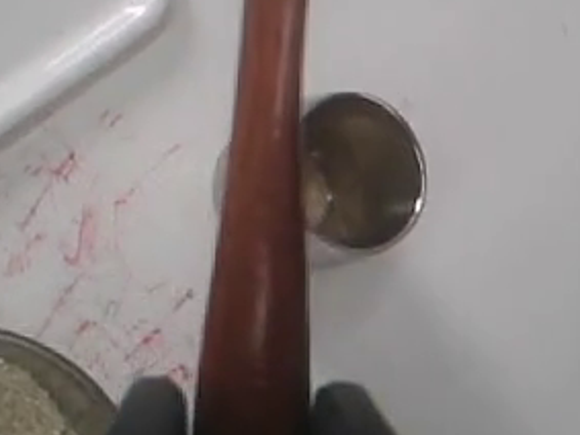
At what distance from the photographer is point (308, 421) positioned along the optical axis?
0.374ft

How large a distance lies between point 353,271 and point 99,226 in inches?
4.99

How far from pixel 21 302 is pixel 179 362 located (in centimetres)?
7.2

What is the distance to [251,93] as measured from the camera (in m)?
0.11

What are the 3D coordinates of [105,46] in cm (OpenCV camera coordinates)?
(-7.9, -7.3, 43.0)

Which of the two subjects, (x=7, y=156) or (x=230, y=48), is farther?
(x=230, y=48)

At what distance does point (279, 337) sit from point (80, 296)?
313mm

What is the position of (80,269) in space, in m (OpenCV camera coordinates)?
(-0.086, 0.022, 0.414)

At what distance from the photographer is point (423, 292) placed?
0.50 m

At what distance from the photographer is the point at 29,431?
0.35m

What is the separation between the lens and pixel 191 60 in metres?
0.46

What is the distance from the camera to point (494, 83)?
0.55 metres

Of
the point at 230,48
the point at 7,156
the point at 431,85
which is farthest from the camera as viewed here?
the point at 431,85

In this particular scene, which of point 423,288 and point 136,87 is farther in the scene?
point 423,288

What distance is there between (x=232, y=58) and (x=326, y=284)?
0.11 metres

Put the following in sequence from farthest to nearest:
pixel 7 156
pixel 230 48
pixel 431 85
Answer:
pixel 431 85
pixel 230 48
pixel 7 156

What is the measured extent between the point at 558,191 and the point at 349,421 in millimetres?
473

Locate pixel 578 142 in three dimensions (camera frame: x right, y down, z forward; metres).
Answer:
(0.161, -0.042, 0.569)

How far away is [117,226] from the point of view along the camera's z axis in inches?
16.72

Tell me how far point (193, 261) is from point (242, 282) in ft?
1.08

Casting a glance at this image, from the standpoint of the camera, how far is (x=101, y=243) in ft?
1.38

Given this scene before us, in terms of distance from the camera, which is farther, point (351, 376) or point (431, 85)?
point (431, 85)

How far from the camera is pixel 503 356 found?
1.701ft
